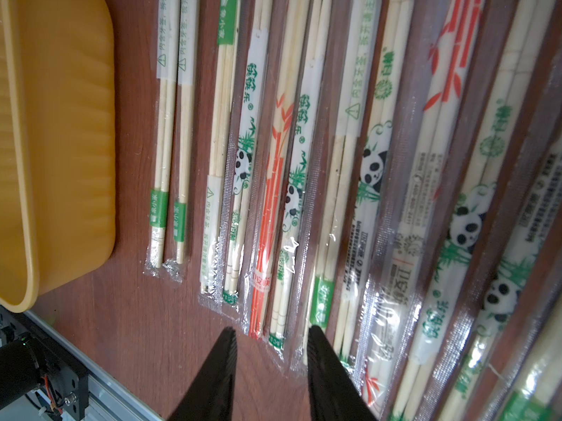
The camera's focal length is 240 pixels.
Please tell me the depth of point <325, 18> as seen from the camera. Seen from the camera, point <325, 18> lies at a depth of 11.2 cm.
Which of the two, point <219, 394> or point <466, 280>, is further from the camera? Given point <219, 394> and point <466, 280>, the farther one from the lens is point <466, 280>.
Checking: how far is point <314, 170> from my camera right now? Point <314, 170> has a depth from the camera of 12.4 cm.
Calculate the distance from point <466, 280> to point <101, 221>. Taking depth into account, point <466, 280> and point <101, 221> are 24.0 cm apart.
